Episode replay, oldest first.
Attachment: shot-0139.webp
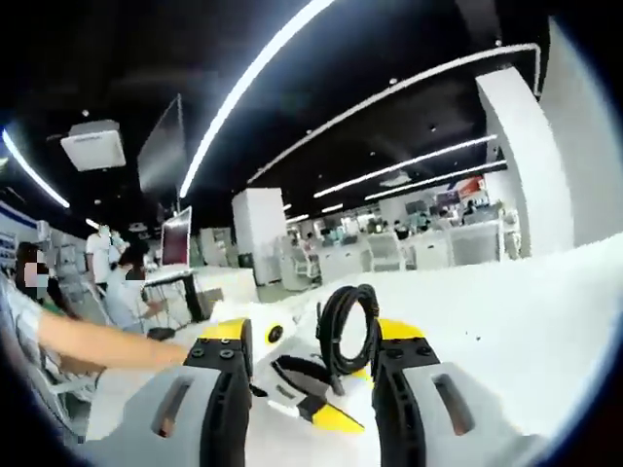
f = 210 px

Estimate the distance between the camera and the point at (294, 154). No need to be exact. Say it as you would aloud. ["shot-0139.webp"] three hundred ninety-eight centimetres
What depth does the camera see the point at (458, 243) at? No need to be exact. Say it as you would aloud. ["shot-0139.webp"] one hundred nineteen centimetres
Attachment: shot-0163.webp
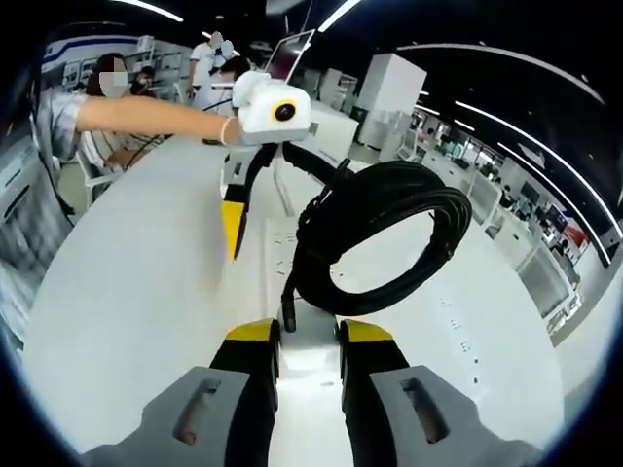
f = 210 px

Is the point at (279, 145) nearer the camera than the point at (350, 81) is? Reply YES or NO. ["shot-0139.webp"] NO
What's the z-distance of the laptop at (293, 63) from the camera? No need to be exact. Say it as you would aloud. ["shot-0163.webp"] fifty-two centimetres
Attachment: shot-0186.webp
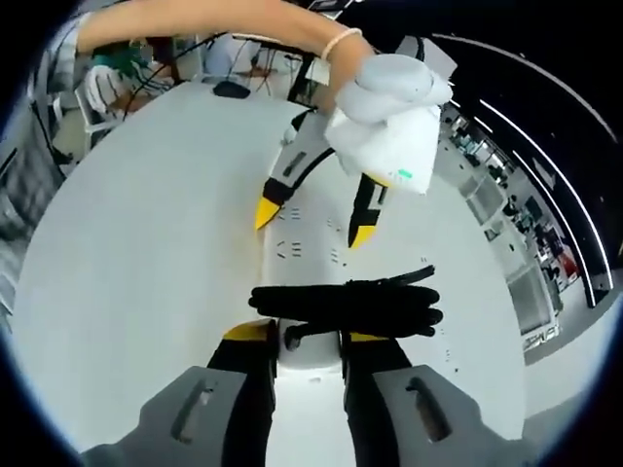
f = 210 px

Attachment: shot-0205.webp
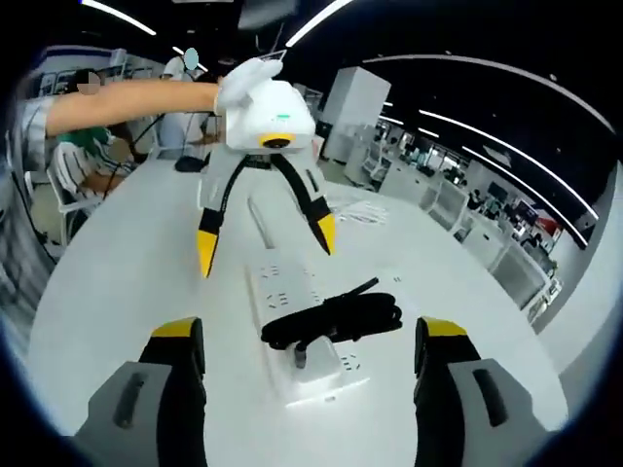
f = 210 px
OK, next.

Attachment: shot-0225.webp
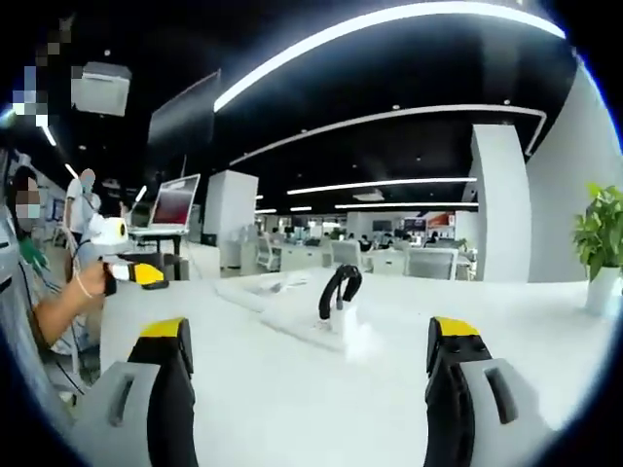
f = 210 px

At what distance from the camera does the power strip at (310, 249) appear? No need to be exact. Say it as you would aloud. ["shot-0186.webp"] twenty-one centimetres
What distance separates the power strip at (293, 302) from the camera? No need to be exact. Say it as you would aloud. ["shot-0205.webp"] twenty-three centimetres
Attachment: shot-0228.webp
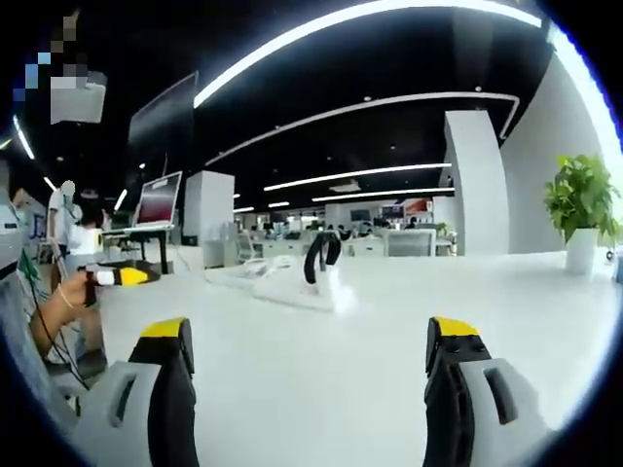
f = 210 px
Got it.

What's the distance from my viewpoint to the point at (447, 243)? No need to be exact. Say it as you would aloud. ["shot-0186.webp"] forty-one centimetres
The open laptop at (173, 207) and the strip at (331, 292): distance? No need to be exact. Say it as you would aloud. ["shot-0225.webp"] eighty-four centimetres
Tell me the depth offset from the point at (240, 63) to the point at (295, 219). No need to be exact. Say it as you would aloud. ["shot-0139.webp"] four hundred nineteen centimetres
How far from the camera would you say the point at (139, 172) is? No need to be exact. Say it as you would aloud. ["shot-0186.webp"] twenty centimetres
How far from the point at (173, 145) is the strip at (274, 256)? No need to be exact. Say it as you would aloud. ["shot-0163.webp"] forty-nine centimetres
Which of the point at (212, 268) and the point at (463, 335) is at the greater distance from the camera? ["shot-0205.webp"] the point at (212, 268)
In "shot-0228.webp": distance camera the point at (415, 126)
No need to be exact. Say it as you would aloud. three hundred three centimetres
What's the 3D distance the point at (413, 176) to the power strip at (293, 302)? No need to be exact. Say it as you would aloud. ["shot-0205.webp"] two hundred eighty centimetres
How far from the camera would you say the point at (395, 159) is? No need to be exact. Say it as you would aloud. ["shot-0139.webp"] four hundred fifty centimetres
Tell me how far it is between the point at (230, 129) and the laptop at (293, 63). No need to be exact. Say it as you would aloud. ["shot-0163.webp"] fifty-one centimetres
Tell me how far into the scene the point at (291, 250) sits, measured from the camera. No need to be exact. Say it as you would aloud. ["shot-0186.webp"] twenty centimetres
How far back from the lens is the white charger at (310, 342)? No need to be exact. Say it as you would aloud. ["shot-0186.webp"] ten centimetres
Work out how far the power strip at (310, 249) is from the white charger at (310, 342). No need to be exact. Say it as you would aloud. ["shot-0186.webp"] eleven centimetres
